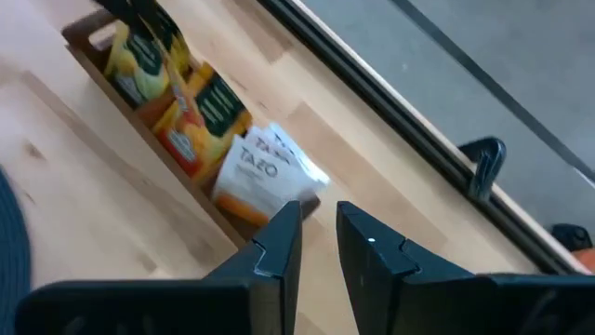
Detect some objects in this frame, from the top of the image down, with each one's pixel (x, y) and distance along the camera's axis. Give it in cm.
- brown wooden box: [93, 58]; 26.7 cm
- yellow seasoning packet: [135, 67]; 26.2 cm
- yellow seasoning packet: [198, 140]; 26.6 cm
- black clamp: [489, 153]; 34.1 cm
- white taco seasoning packet: [252, 183]; 25.5 cm

